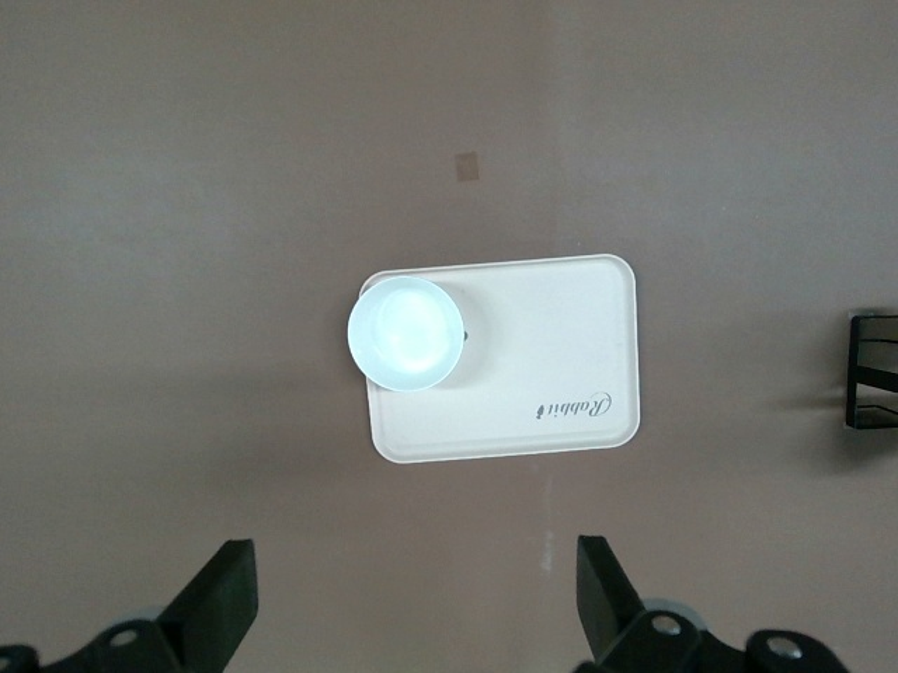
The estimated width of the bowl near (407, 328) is 4.7 inches.
